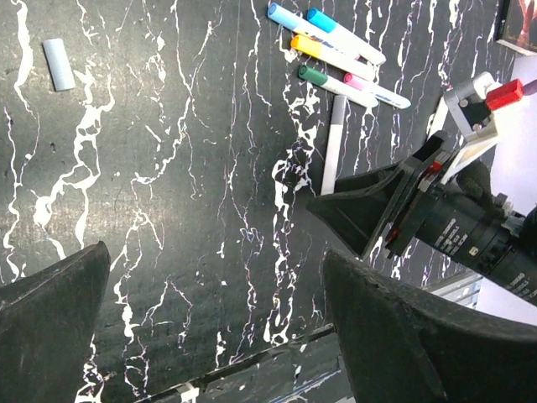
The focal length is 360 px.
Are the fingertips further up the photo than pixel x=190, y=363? yes
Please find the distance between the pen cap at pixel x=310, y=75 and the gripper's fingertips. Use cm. 25.5 centimeters
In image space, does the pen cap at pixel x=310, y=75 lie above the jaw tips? yes
